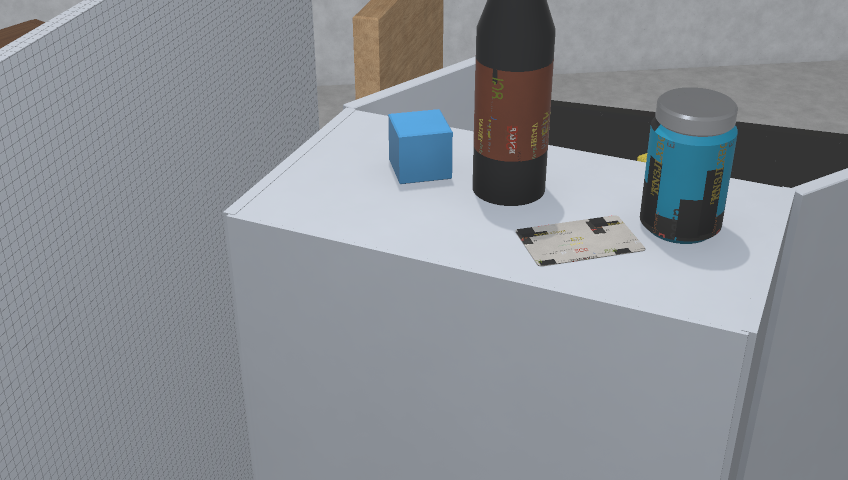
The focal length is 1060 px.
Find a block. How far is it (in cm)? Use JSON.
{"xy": [420, 146], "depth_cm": 87.0}
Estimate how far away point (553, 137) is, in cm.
170.5
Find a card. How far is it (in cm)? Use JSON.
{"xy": [579, 240], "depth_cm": 80.7}
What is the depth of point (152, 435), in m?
1.411
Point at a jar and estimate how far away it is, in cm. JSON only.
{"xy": [689, 165], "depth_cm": 76.3}
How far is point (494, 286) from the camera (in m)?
0.769
